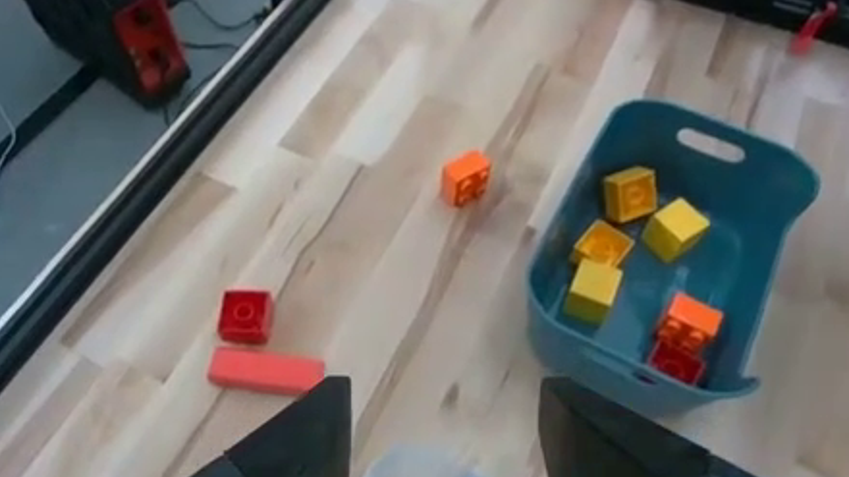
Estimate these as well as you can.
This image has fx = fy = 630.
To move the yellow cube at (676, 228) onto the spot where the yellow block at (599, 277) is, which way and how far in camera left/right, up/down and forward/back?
Left by 6.2 cm; down by 3.5 cm; back by 1.9 cm.
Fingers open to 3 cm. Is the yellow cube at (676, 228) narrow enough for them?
No.
